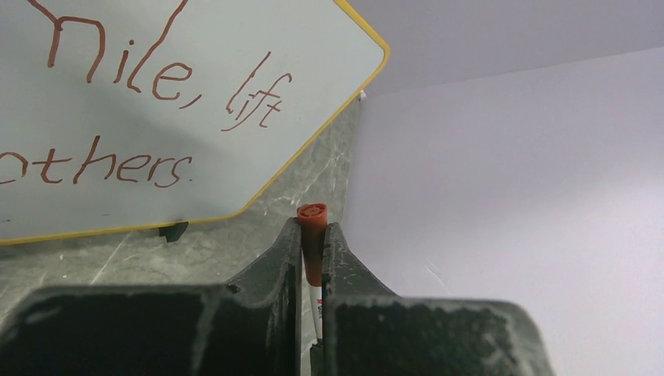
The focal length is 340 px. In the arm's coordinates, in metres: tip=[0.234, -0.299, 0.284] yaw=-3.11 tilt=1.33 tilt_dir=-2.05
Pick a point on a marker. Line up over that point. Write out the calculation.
Marker: at (312, 213)
Spot straight below the gripper: (53, 226)
Gap right in the image ≈ -0.016 m (measured in the arm's xy plane; from this camera angle, the point appears right of the landing spot)
Gap up in the image ≈ 0.007 m
Image right, in the arm's axes = (cos(yaw), sin(yaw)) = (cos(-3.11), sin(-3.11)) = (-1.000, -0.032)
Image up, in the arm's axes = (-sin(yaw), cos(yaw)) = (0.032, -1.000)
Move = gap right × image right + gap up × image up = -0.016 × (-1.000, -0.032) + 0.007 × (0.032, -1.000) = (0.016, -0.006) m
Target = tip + move = (0.234, -0.299) + (0.016, -0.006) = (0.250, -0.305) m
Distance to move = √(0.016² + (-0.006)²) = 0.017 m
Lined up before the move (within 0.02 m)? 0.017 < 0.02, so yes
